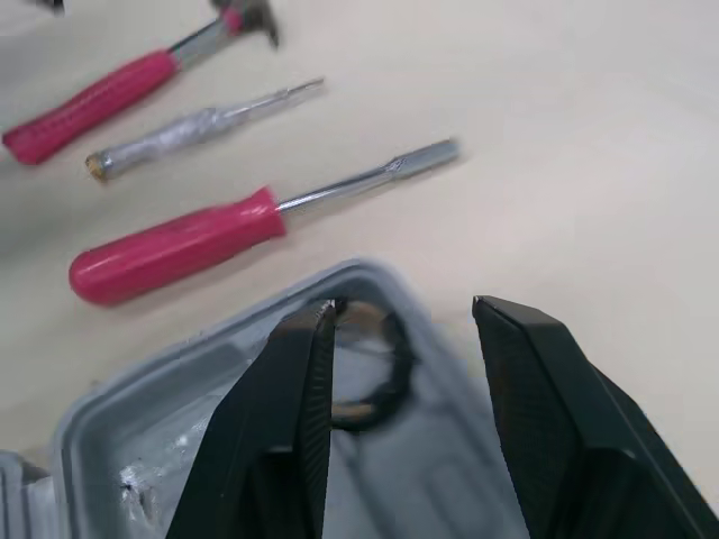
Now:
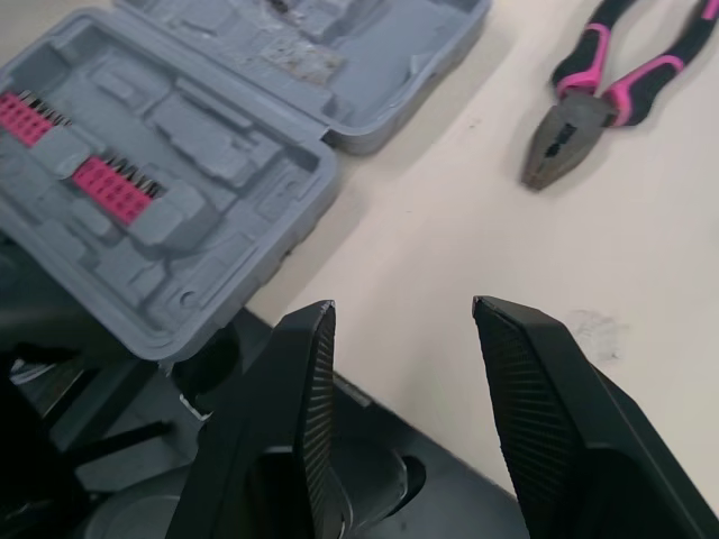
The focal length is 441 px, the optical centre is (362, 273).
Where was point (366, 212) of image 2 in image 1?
out of view
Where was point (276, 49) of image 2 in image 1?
out of view
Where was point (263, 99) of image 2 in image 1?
out of view
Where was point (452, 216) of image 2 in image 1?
out of view
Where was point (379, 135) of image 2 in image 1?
out of view
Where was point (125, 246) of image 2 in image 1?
out of view
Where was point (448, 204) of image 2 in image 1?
out of view
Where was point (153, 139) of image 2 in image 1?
out of view
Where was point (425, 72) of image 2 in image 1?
out of view
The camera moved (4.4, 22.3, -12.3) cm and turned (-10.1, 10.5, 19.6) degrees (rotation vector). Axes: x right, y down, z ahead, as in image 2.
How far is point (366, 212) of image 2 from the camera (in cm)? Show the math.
Match in image 1: out of view, so can't triangulate
Estimated depth ≈ 21.7 cm
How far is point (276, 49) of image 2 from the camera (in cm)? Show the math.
Match in image 1: out of view, so can't triangulate
Estimated depth ≈ 24.9 cm
